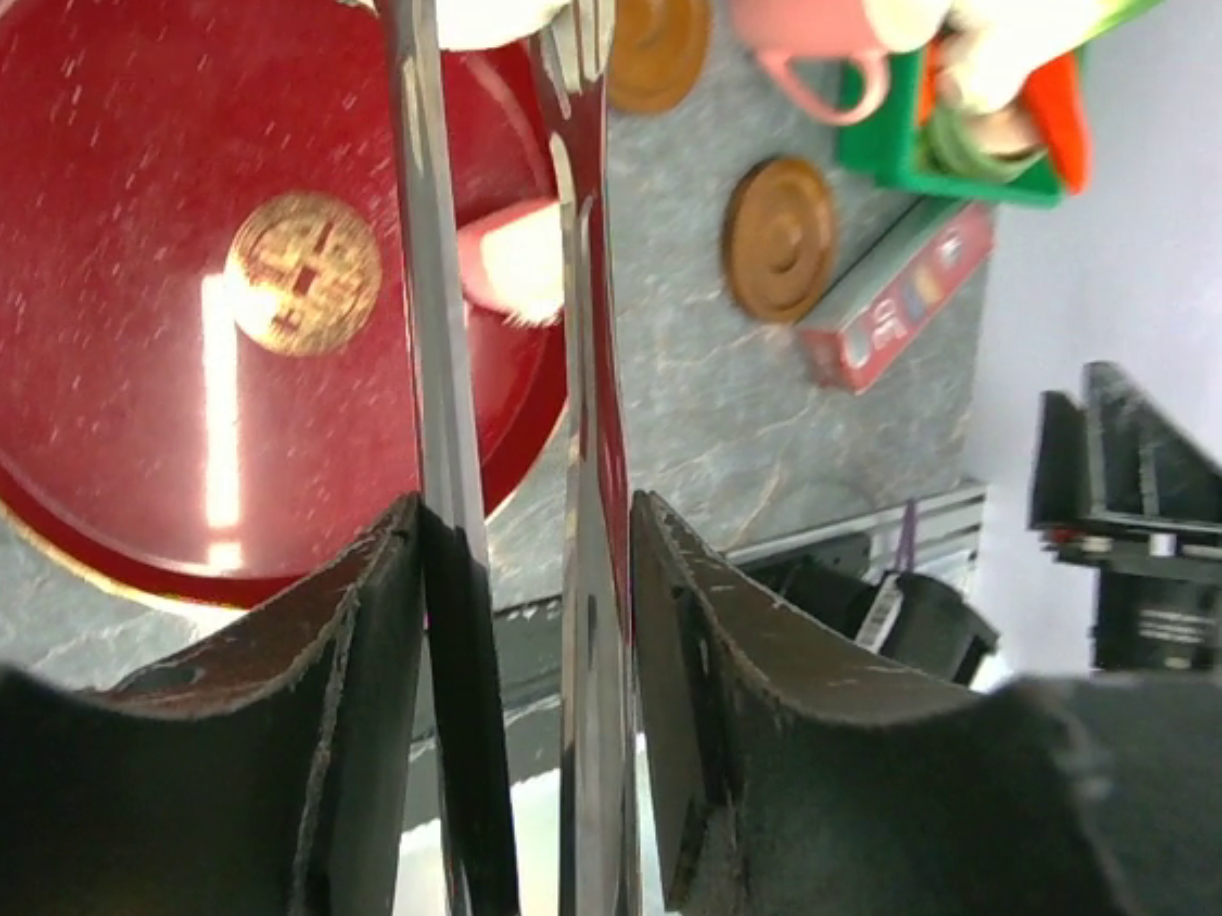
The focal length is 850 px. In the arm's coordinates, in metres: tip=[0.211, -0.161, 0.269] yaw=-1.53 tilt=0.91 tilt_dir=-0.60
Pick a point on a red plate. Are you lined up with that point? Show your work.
Red plate: pixel (159, 90)
Spot straight below the gripper: (161, 367)
Gap right in the image ≈ 0.006 m
Gap up in the image ≈ 0.109 m
Image right, in the arm's axes = (cos(yaw), sin(yaw)) = (cos(-1.53), sin(-1.53)) = (0.041, -0.999)
Image up, in the arm's axes = (-sin(yaw), cos(yaw)) = (0.999, 0.041)
Move = gap right × image right + gap up × image up = 0.006 × (0.041, -0.999) + 0.109 × (0.999, 0.041) = (0.109, -0.002) m
Goal = tip + move = (0.211, -0.161) + (0.109, -0.002) = (0.320, -0.163) m
Distance to move = √(0.109² + (-0.002)²) = 0.109 m
Lined up (within 0.02 m)? 0.109 ≥ 0.02, so no
